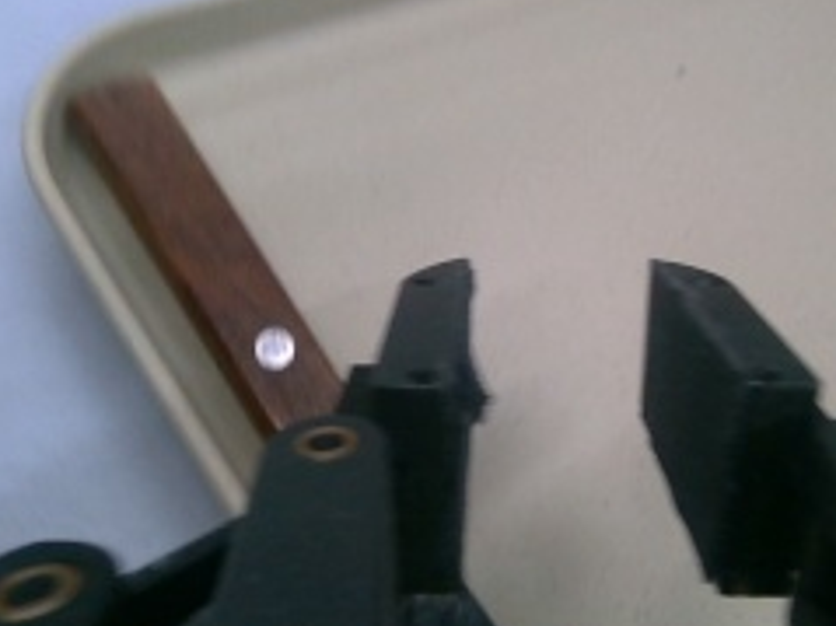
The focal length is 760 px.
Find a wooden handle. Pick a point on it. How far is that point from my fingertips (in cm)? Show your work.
Where the fingertips would meet: at (550, 328), depth ≈ 11.2 cm
Wooden handle: at (253, 330), depth ≈ 11.1 cm
Ahead = object depth − fingertip depth = 11.1 − 11.2 = -0.1 cm
Right of the fingertips ≈ -4.4 cm
Down from the fingertips ≈ 0.0 cm
Straight-line distance = √(ahead² + right² + down²) = √((-0.1)² + (-4.4)² + 0.0²) = 4.4 cm
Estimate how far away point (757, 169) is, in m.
0.18
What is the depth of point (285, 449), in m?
0.07
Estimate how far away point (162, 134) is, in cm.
12.5
